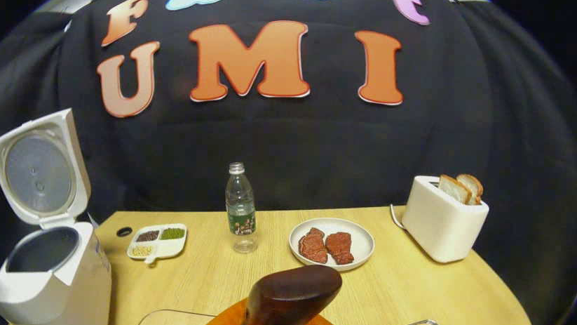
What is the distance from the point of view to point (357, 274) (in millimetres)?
394

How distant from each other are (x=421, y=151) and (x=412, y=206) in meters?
0.305

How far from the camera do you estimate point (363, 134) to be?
71.3 cm

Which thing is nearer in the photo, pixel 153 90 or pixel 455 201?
pixel 455 201

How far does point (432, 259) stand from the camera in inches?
16.28

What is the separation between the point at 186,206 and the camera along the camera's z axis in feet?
2.520

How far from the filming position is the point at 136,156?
0.701 meters

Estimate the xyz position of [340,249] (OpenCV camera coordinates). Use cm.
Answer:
(12.3, 21.9, 46.7)

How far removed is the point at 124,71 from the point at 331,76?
28.58 inches

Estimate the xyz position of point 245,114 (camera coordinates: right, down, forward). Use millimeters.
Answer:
(-129, -172, 681)

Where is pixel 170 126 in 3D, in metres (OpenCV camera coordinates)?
(-0.391, -0.152, 0.678)

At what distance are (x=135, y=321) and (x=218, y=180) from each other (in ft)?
1.859

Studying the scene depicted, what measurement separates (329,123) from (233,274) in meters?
0.555

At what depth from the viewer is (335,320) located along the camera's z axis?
27.6cm

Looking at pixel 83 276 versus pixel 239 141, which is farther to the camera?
pixel 239 141

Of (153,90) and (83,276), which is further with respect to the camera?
(153,90)

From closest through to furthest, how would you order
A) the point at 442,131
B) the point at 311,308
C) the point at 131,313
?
the point at 311,308 → the point at 131,313 → the point at 442,131

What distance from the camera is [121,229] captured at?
0.574 m

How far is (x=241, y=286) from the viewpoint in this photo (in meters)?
0.364

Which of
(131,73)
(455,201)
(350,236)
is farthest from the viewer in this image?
(131,73)

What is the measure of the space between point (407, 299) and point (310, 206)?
508 mm

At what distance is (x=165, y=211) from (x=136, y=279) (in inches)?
17.89

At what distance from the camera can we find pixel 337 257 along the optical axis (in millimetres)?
433
